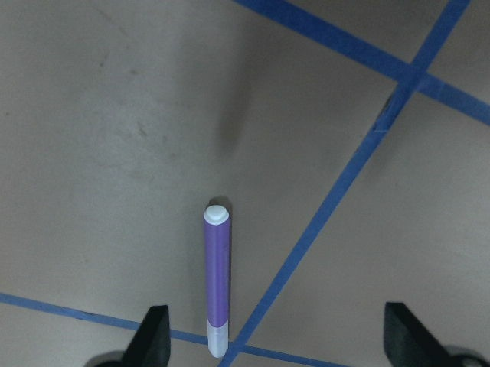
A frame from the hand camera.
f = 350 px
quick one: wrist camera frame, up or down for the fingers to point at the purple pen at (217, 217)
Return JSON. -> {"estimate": "up"}
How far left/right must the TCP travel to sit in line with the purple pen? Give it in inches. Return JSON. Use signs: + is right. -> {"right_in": -1.2}
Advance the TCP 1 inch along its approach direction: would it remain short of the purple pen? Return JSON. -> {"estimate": true}
